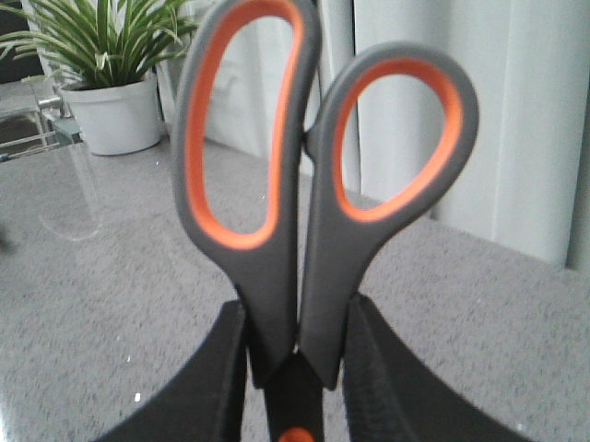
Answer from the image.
Comparing how far the spot at 37,267 and the spot at 480,302 are from the camera, the farther is the spot at 37,267.
The spot at 422,87 has a depth from the camera of 51.1 cm.
Between the spot at 480,302 and the spot at 352,154, the distance is 28.3 cm.
